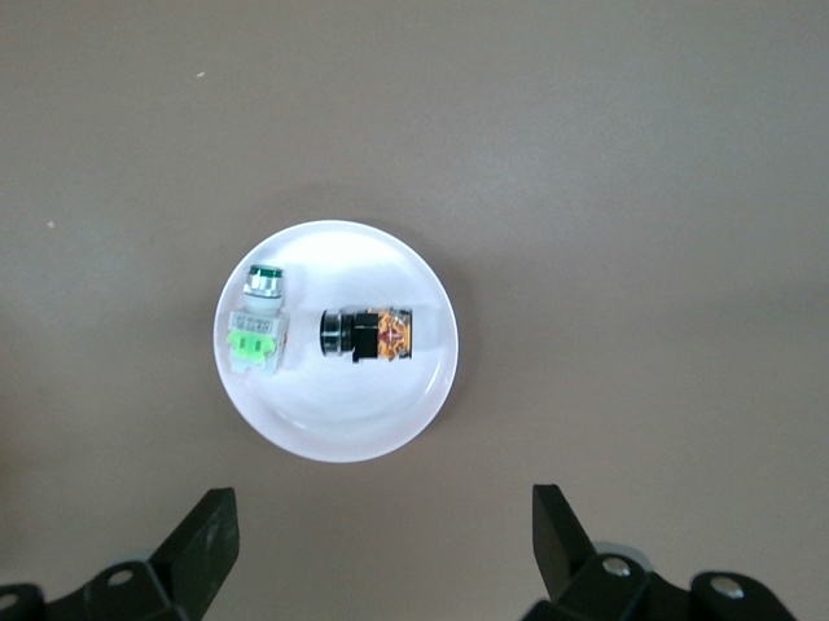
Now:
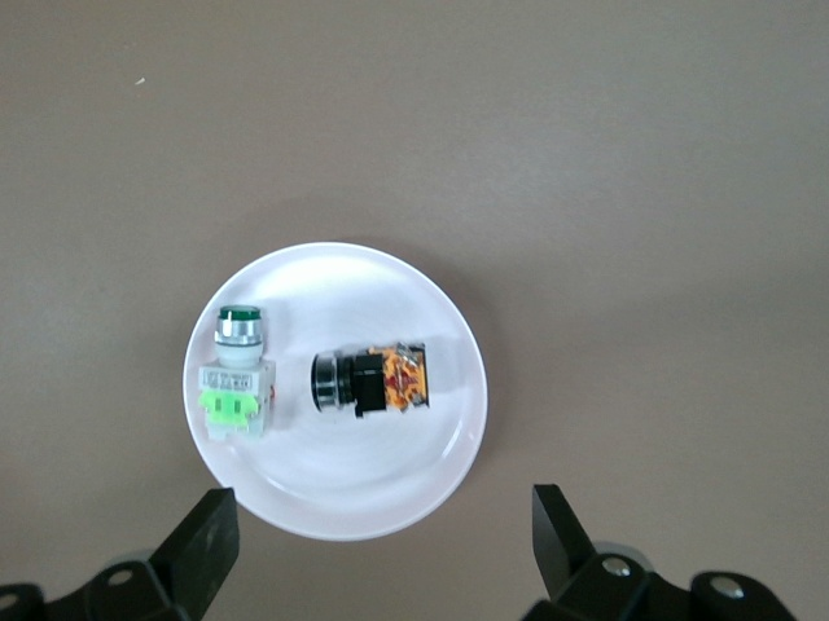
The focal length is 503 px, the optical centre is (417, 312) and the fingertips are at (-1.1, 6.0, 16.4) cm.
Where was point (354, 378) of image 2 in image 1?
[354, 330]
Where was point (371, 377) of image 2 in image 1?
[367, 331]
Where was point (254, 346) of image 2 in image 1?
[276, 298]
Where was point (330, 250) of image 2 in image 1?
[343, 227]
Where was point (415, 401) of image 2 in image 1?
[400, 354]
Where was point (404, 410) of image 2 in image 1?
[391, 360]
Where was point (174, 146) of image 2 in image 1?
[222, 130]
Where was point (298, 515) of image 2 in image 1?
[297, 439]
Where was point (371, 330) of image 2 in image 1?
[369, 295]
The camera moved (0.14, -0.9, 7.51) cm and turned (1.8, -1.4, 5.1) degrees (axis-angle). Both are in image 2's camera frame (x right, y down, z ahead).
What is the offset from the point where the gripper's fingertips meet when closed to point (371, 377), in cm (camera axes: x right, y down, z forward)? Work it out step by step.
In image 1: (367, 331)
Lens distortion: small
Corrected for the turn = (367, 331) rotated by (-1.8, 1.4, -5.1) degrees = (382, 351)
Shift in y = 351 − 377 = -26 px
Pixels from centre = 351 − 312 = 39 px
Depth = (focal length × move down − pixels from centre × move ahead) ÷ shift = (503 × (-0.9) − 39 × 7.51) ÷ (-26) = (-452.7 − 292.89) ÷ (-26) = -745.59 ÷ (-26) = 28.7 cm
Right of the camera = (x − centre x) × depth ÷ focal length = (371 − 417) × 28.7 ÷ 503 = -2.6 cm
Down from the camera = (y − centre y) × depth ÷ focal length = (377 − 312) × 28.7 ÷ 503 = 3.7 cm
Offset = (right, down, depth) − fingertips = (-2.6, 3.7, 28.7) − (-1.1, 6.0, 16.4) = (-1.5, -2.3, 12.3) cm
Between the fingers? no
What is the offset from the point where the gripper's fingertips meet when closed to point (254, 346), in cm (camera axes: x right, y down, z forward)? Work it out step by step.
In image 1: (276, 298)
Lens distortion: small
Corrected for the turn = (276, 298) rotated by (-1.8, 1.4, -5.1) degrees = (289, 326)
Shift in x = 289 − 254 = 35 px
Pixels from centre = 289 − 417 = -128 px
Depth = (focal length × move right − pixels from centre × move ahead) ÷ shift = (503 × 0.14 − (-128) × 7.51) ÷ 35 = (70.42 − (-961.28)) ÷ 35 = 1031.7 ÷ 35 = 29.5 cm
Right of the camera = (x − centre x) × depth ÷ focal length = (254 − 417) × 29.5 ÷ 503 = -9.6 cm
Down from the camera = (y − centre y) × depth ÷ focal length = (346 − 312) × 29.5 ÷ 503 = 2.0 cm
Offset = (right, down, depth) − fingertips = (-9.6, 2.0, 29.5) − (-1.1, 6.0, 16.4) = (-8.5, -4.0, 13.1) cm
Between the fingers? no
